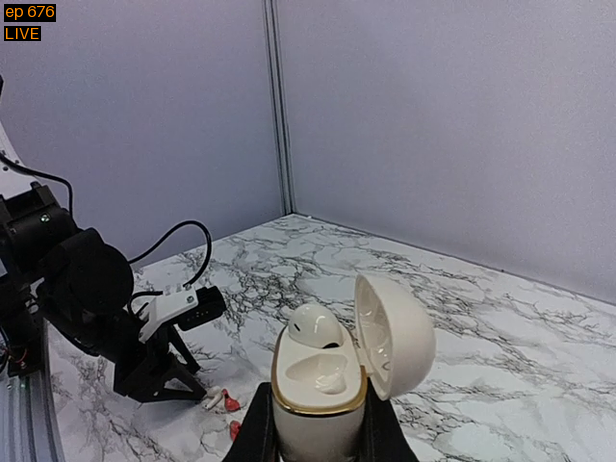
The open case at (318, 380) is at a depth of 72 mm.
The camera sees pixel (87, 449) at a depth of 254 mm.
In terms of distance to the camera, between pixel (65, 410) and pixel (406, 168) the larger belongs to pixel (406, 168).
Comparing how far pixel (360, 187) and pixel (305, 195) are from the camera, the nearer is pixel (360, 187).
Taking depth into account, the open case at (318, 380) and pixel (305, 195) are 917 mm apart.
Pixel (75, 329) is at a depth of 249 mm.
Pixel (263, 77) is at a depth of 908 mm.
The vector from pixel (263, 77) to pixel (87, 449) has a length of 958 mm.
